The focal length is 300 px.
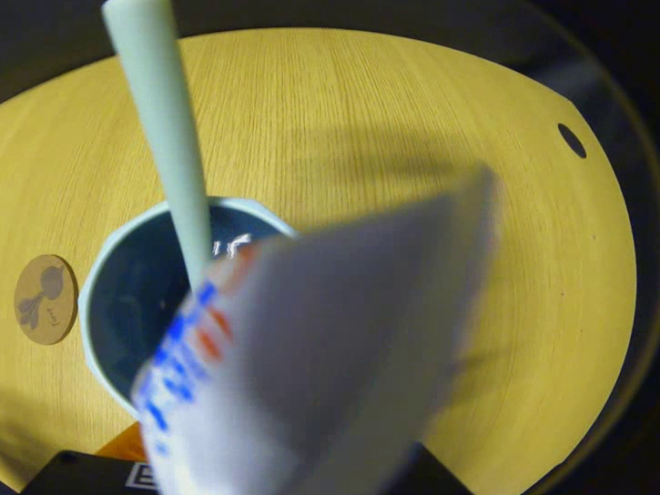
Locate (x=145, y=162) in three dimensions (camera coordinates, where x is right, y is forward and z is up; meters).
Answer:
(-0.139, 0.187, 0.080)

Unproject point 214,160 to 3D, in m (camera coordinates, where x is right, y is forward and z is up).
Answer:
(-0.081, 0.194, 0.074)

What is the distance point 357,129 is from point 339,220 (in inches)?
3.46

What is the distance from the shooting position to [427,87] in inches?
9.35

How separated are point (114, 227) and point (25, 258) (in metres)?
0.110

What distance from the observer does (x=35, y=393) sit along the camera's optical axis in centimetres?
11.7

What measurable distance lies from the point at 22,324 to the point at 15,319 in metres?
0.017

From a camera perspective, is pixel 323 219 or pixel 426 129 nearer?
pixel 323 219

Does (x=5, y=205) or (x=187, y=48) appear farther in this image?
(x=187, y=48)

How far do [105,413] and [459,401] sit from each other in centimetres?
25.5

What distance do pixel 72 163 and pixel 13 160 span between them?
133 millimetres

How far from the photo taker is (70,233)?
0.162m

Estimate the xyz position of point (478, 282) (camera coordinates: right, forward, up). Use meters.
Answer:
(0.108, 0.187, -0.025)

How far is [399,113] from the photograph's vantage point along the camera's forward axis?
0.724 ft

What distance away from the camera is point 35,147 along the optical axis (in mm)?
180

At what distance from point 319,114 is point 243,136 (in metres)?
0.065

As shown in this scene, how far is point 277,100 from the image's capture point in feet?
0.700

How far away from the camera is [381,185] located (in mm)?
198

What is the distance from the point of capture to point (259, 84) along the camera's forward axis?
0.717 feet

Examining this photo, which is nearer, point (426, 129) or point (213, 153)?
point (213, 153)

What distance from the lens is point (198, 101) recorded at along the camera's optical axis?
20.9 cm
